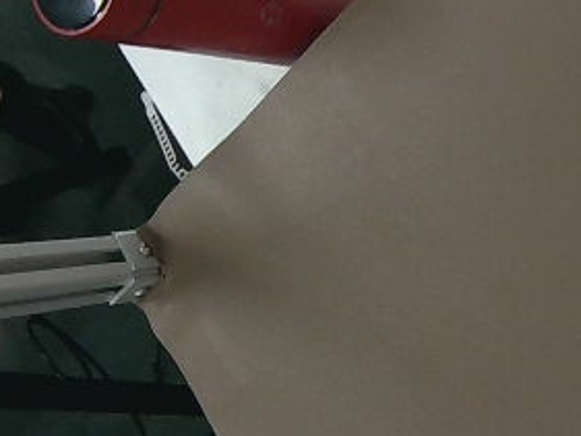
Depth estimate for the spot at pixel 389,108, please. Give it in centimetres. Approximately 48.4cm
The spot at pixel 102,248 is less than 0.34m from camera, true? No
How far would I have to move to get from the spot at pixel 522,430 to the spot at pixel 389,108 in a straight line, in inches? Approximately 6.7in
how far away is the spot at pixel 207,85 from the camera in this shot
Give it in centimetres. Approximately 68.2cm
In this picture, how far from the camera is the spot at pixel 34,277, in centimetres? Approximately 51.5cm
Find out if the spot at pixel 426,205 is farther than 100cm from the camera No
